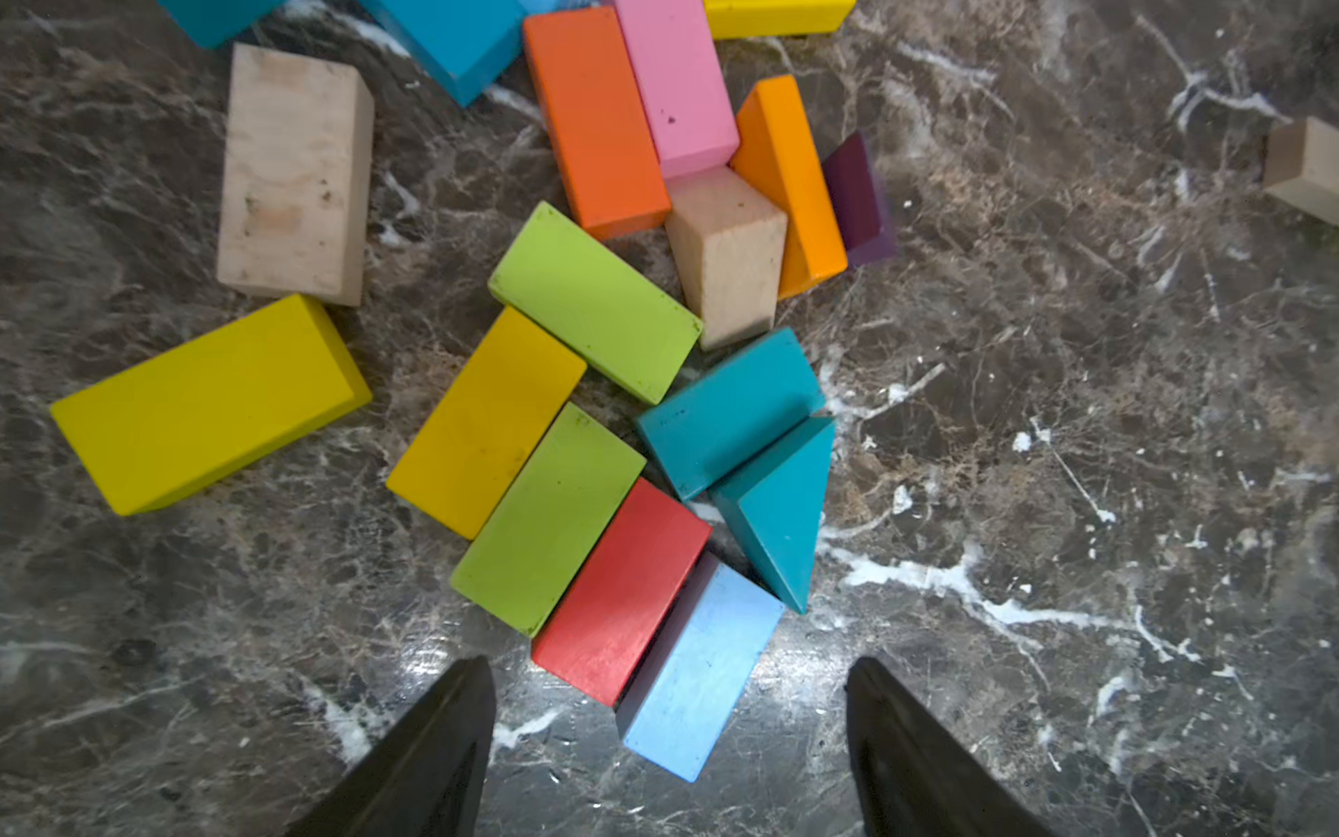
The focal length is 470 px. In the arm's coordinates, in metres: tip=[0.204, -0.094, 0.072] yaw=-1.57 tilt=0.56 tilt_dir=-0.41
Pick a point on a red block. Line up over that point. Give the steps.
Red block: at (624, 594)
Spot straight below the gripper: (624, 599)
Error right in the image ≈ 0.000 m
Error up in the image ≈ 0.002 m
Image right, in the arm's axes = (cos(yaw), sin(yaw)) = (cos(-1.57), sin(-1.57)) = (0.001, -1.000)
Image up, in the arm's axes = (-sin(yaw), cos(yaw)) = (1.000, 0.001)
Move = error right * image right + error up * image up = 0.000 * (0.001, -1.000) + 0.002 * (1.000, 0.001) = (0.002, 0.000) m
Goal = tip + move = (0.204, -0.094) + (0.002, 0.000) = (0.206, -0.094) m
Length of the move = sqrt(0.002^2 + 0.000^2) = 0.002 m
Lined up before the move (within 0.02 m)? 0.002 < 0.02, so yes
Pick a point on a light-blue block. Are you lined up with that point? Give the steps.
Light-blue block: at (699, 672)
Spot straight below the gripper: (624, 599)
Error right in the image ≈ 0.025 m
Error up in the image ≈ -0.024 m
Image right, in the arm's axes = (cos(yaw), sin(yaw)) = (cos(-1.57), sin(-1.57)) = (0.001, -1.000)
Image up, in the arm's axes = (-sin(yaw), cos(yaw)) = (1.000, 0.001)
Move = error right * image right + error up * image up = 0.025 * (0.001, -1.000) + (-0.024) * (1.000, 0.001) = (-0.024, -0.025) m
Goal = tip + move = (0.204, -0.094) + (-0.024, -0.025) = (0.180, -0.119) m
Length of the move = sqrt((-0.024)^2 + (-0.025)^2) = 0.035 m
Lined up (within 0.02 m)? 0.035 >= 0.02, so no
